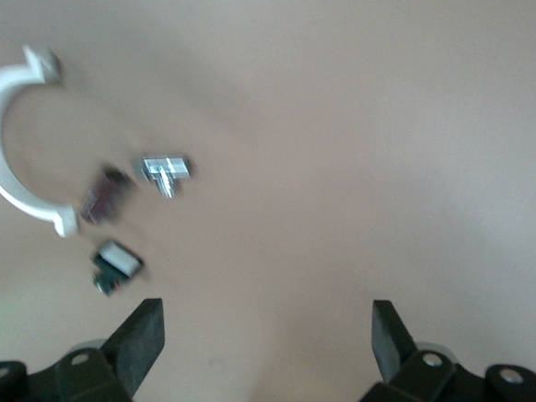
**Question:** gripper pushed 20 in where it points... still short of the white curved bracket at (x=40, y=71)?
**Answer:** No.

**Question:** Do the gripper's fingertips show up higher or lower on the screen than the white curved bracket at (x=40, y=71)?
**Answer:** In the picture, the gripper's fingertips appear lower than the white curved bracket at (x=40, y=71).

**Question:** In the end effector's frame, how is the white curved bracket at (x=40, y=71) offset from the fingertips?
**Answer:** Measured from the fingertips in gripper coordinates, the white curved bracket at (x=40, y=71) lies 24.0 cm to the left, 15.9 cm up and 20.5 cm forward.

